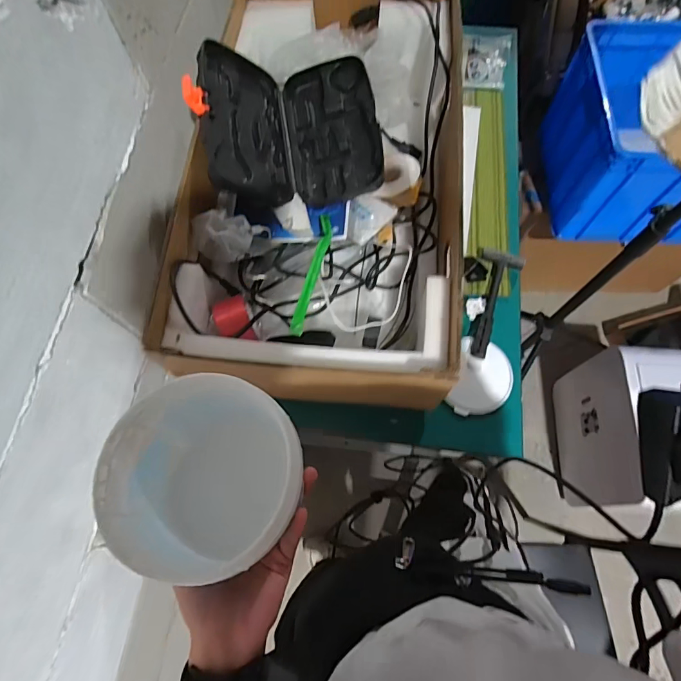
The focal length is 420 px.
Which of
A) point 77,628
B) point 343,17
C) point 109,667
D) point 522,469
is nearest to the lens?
point 77,628

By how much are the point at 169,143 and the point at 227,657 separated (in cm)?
63.4

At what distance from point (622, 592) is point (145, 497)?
834 millimetres

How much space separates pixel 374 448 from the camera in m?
1.31

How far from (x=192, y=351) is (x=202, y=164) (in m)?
0.28

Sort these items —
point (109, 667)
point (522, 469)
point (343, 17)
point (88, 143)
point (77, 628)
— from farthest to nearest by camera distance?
point (522, 469) > point (343, 17) > point (109, 667) > point (77, 628) > point (88, 143)

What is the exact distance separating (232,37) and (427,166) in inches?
14.87

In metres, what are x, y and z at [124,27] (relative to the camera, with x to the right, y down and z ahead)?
(-0.262, -0.379, 0.513)

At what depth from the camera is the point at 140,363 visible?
0.62 meters

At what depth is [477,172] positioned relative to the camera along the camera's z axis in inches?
32.72

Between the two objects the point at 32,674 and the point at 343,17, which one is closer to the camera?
the point at 32,674

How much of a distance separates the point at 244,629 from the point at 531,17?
5.033 ft

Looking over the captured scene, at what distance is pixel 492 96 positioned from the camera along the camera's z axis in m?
0.91

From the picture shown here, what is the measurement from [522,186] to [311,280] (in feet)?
2.79

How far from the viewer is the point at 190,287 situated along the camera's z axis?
562 millimetres

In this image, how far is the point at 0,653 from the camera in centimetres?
42.6

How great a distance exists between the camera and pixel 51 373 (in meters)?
0.46

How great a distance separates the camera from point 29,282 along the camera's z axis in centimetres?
40.8

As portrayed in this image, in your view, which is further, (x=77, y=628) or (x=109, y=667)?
(x=109, y=667)

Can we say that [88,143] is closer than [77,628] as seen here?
Yes

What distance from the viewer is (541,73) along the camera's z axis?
3.820 ft

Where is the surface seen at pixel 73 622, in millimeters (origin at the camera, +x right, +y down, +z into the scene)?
(-336, 355, 531)

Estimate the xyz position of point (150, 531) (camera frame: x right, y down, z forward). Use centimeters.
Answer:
(-13.0, 13.1, 29.0)
